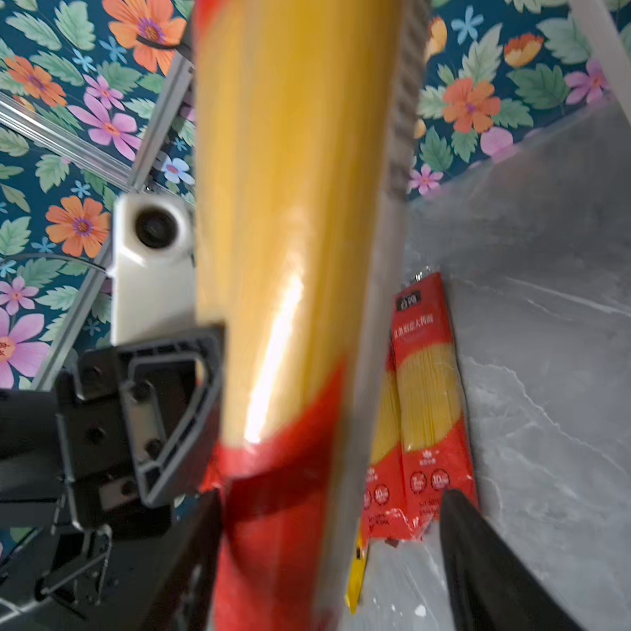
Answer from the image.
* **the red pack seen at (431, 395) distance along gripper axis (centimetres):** 26.0
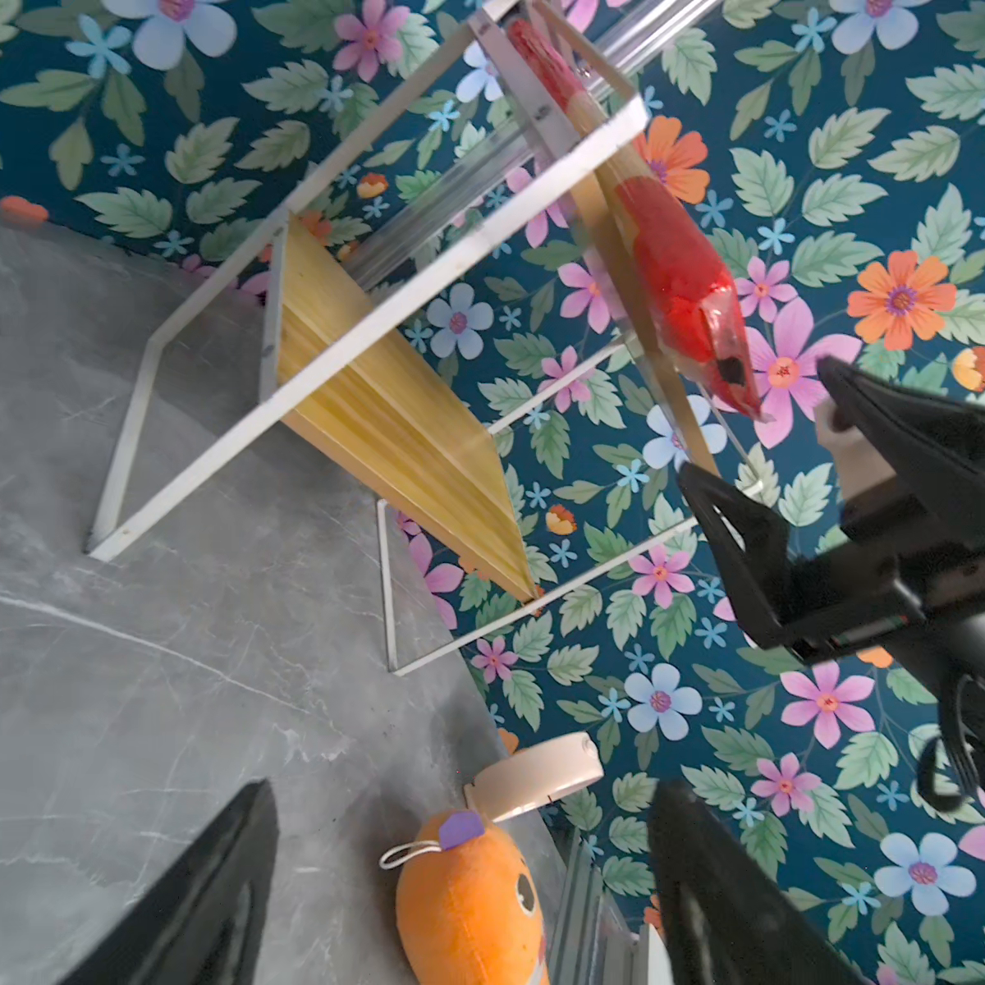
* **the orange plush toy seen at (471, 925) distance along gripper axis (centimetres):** 13.4
